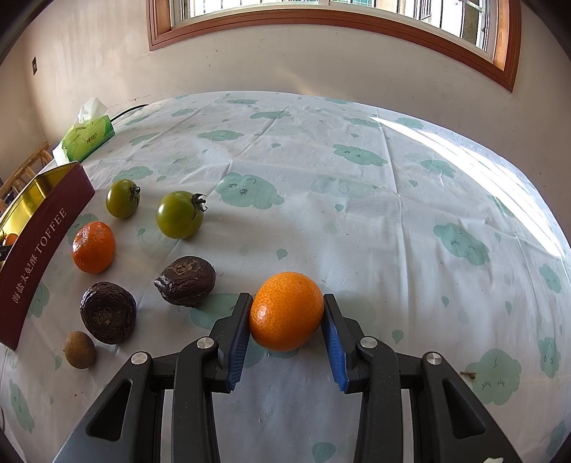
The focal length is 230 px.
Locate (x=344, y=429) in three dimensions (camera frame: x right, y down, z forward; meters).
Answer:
(0.029, 0.098, 0.077)

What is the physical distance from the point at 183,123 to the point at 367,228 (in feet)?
1.162

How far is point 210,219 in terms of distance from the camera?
6.84 inches

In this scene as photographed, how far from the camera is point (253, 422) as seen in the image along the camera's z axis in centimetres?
8.1

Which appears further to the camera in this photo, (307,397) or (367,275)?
(367,275)

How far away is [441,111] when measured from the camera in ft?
1.972

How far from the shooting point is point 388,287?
0.438 feet

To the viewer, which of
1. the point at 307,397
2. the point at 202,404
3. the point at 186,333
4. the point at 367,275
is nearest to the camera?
the point at 202,404

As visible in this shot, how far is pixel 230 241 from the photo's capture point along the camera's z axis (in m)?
0.159

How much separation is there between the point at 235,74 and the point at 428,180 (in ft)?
2.773

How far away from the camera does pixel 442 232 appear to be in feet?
0.547

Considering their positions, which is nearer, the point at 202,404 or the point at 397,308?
the point at 202,404

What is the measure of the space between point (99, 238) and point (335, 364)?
0.571 ft

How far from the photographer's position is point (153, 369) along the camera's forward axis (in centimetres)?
6.0

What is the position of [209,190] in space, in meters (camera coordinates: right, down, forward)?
(-0.071, -0.039, 0.200)

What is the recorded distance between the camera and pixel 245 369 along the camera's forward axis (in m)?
0.101

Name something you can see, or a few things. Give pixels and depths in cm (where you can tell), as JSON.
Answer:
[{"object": "cloud-print cloth", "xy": [397, 199], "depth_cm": 19.4}, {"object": "orange", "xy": [286, 315], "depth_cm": 9.1}, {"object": "mandarin", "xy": [93, 247], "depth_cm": 12.1}, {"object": "small brown fruit", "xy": [79, 349]}]

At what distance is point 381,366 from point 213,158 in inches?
9.82
